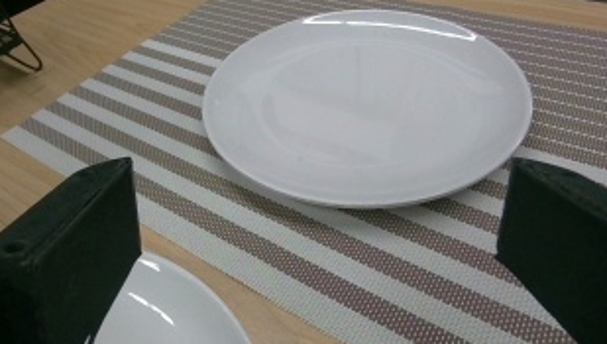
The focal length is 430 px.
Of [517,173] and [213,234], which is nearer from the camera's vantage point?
[517,173]

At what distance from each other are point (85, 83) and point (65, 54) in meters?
0.066

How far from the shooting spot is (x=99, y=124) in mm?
297

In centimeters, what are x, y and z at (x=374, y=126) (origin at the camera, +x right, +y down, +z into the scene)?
(4.3, -2.8, 26.5)

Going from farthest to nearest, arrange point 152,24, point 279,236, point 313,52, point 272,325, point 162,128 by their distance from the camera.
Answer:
1. point 152,24
2. point 313,52
3. point 162,128
4. point 279,236
5. point 272,325

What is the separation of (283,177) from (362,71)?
0.119m

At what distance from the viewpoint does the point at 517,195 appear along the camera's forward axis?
3.57 inches

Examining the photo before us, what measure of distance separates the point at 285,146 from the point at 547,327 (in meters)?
0.155

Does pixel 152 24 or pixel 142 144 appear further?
pixel 152 24

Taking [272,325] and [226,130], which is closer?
[272,325]

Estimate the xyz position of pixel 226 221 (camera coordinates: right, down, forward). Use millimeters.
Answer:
(-41, 26, 228)

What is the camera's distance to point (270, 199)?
237 mm

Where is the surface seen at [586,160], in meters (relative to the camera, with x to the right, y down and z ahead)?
(0.154, -0.007, 0.239)

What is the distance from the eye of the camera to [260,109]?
285 millimetres

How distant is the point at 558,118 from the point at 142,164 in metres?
0.257

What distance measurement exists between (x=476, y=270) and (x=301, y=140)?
0.391 ft

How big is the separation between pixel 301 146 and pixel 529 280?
178 mm

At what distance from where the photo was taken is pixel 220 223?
0.748ft

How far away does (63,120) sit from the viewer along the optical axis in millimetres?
303

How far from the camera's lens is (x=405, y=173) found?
0.768ft

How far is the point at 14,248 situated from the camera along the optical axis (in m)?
0.061

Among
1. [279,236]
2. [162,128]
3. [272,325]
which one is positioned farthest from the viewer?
[162,128]

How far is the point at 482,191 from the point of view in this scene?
23.0 cm
